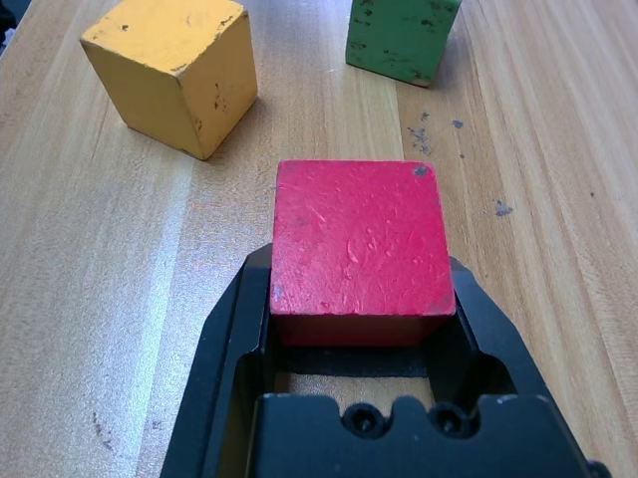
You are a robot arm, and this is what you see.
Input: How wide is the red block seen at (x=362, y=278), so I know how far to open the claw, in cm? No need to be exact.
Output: roughly 4 cm
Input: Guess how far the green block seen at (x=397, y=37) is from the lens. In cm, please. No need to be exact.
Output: roughly 16 cm
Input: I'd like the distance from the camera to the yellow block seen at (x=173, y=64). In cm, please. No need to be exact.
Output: roughly 12 cm
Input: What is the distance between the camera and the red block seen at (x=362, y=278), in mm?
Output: roughly 87 mm
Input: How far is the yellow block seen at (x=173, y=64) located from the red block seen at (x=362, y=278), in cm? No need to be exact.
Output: roughly 9 cm
